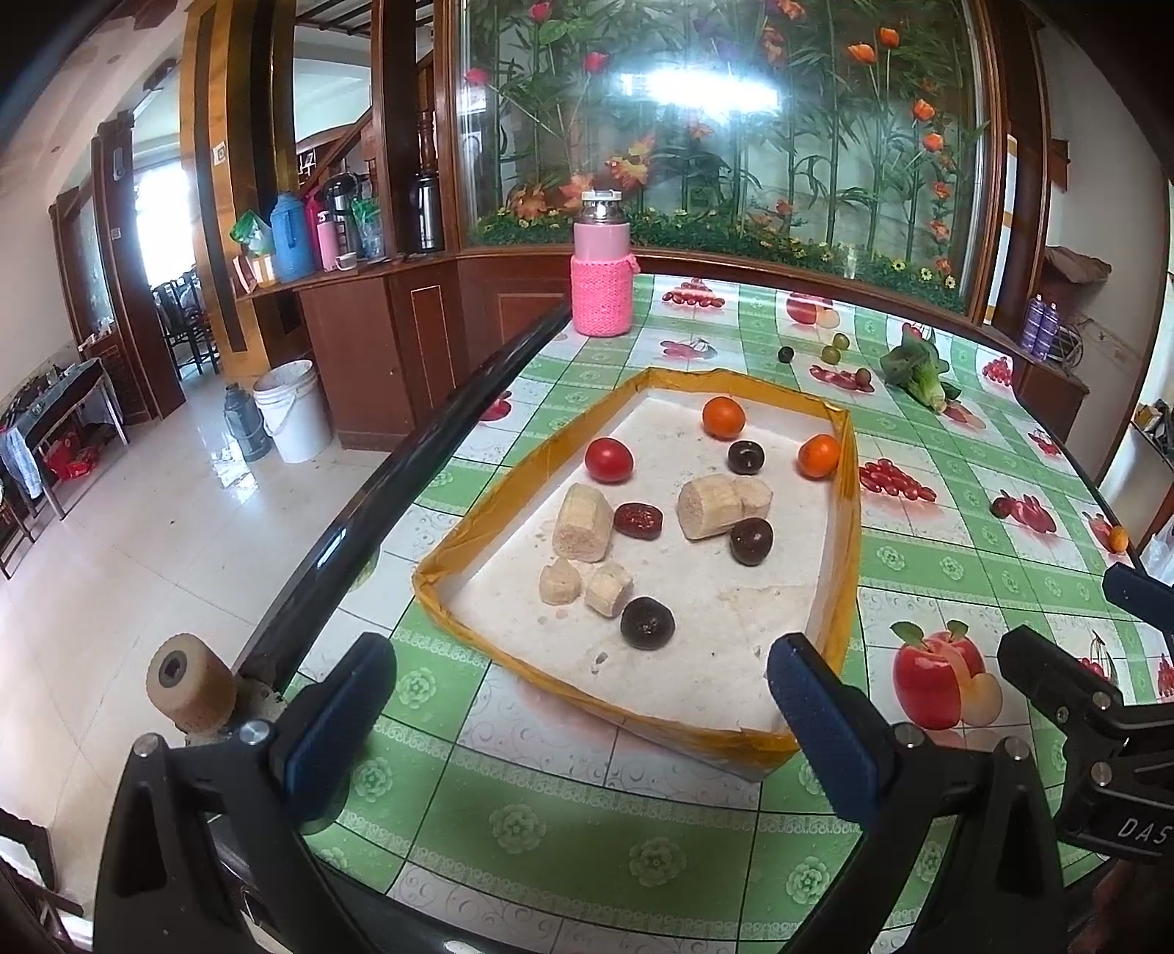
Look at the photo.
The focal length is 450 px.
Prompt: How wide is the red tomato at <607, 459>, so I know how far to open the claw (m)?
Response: 0.033 metres.

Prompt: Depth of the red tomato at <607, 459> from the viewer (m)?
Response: 0.296 metres.

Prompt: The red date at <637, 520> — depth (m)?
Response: 0.263 metres.

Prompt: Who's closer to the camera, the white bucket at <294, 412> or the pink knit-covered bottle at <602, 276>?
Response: The pink knit-covered bottle.

